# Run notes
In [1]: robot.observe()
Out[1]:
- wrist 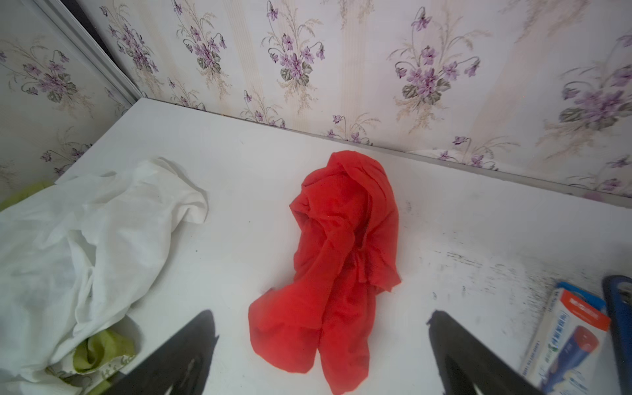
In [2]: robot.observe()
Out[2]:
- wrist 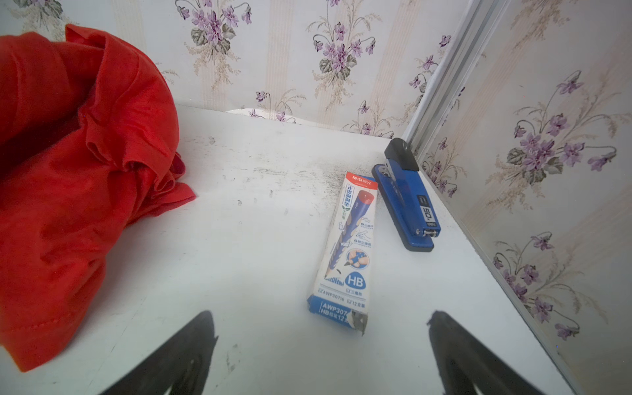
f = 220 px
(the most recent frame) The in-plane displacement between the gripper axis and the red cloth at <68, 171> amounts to seventeen centimetres to the left and three centimetres up.
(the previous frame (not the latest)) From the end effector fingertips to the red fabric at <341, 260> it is fourteen centimetres.
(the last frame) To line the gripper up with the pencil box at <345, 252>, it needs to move three centimetres to the right.
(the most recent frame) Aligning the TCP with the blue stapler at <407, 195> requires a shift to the right.
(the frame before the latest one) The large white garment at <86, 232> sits forty-five centimetres from the gripper's fingertips.
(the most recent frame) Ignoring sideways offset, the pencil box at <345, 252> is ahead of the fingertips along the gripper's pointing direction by eleven centimetres.
